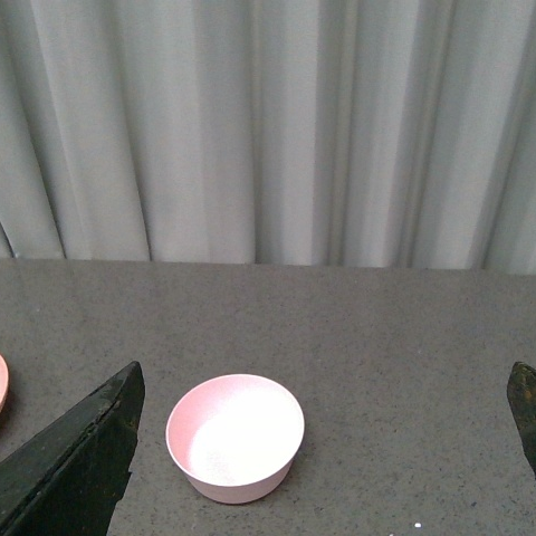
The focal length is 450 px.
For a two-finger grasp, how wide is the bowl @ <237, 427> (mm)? 120
